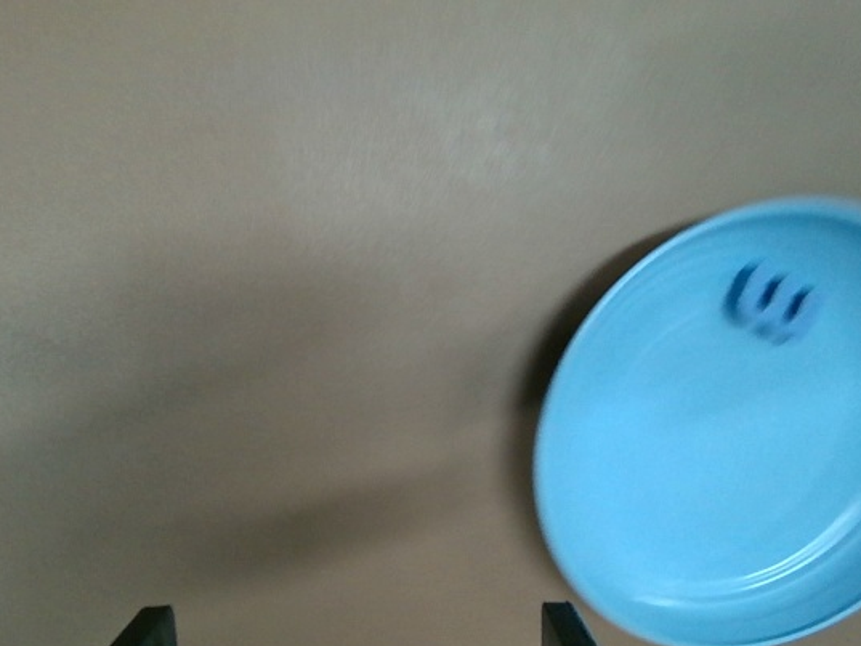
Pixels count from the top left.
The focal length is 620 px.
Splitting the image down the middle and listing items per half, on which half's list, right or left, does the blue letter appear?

right

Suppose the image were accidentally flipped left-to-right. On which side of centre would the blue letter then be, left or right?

left

